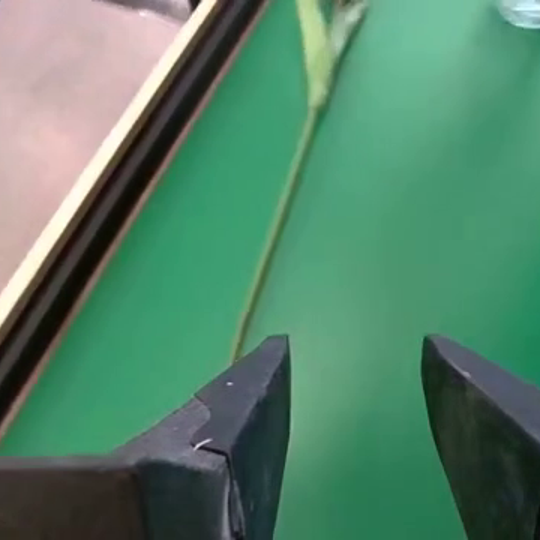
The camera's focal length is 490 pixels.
Compared with the jaws, the green stem @ (273, 239) is off to the left.
Looking down the gripper's axis, the fingertips are behind the green stem @ (273, 239) by 0.186m.
